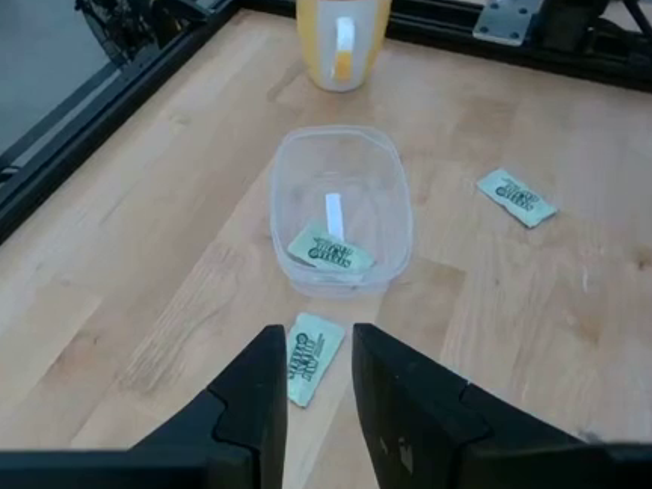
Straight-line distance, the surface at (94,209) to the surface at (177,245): 87 mm.
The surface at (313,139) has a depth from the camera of 401 mm.
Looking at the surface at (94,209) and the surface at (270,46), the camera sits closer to the surface at (94,209).
